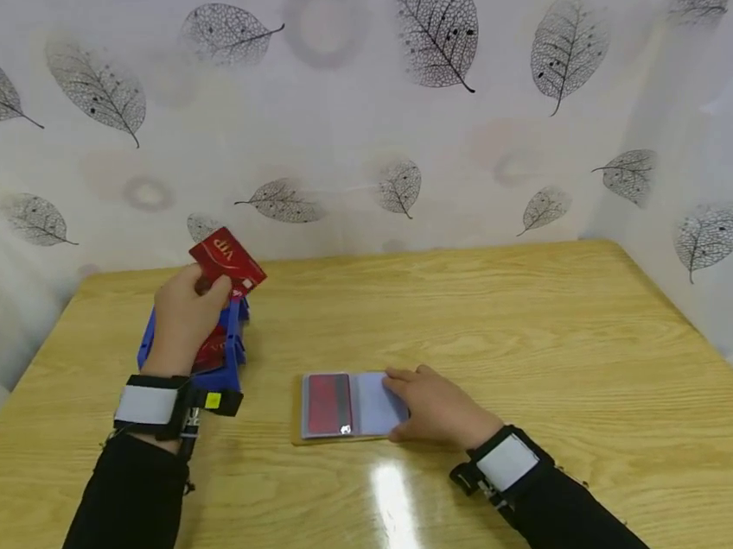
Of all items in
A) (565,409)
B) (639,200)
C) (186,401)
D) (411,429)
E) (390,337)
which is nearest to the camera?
(186,401)

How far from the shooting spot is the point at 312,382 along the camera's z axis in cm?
55.3

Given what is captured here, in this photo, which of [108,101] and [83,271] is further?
[83,271]

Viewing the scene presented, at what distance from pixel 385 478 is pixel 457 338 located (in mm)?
239

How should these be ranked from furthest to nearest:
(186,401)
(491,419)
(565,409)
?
(565,409) → (491,419) → (186,401)

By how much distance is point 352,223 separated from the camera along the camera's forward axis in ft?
2.31

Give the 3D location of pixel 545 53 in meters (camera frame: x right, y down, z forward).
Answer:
(0.224, -0.307, 0.511)

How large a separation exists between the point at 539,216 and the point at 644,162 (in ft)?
0.57

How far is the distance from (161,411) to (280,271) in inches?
15.96

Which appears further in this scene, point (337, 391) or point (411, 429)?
point (337, 391)

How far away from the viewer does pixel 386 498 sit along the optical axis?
1.494 feet

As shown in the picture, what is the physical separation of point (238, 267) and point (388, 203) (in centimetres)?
30.3

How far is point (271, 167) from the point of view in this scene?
1.963 ft

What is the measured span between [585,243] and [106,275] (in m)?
0.88

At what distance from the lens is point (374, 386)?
1.829ft

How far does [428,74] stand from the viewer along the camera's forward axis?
517 millimetres

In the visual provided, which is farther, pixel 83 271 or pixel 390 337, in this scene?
pixel 83 271

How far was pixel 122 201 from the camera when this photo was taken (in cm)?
62.0

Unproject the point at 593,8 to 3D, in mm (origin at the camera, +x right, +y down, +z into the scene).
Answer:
(266, -347, 481)

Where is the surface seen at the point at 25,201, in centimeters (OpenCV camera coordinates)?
(-51.1, -12.2, 58.6)

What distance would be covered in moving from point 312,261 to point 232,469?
1.308 feet

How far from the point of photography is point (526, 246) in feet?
2.55

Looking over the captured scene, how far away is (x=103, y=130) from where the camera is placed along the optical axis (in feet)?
1.74
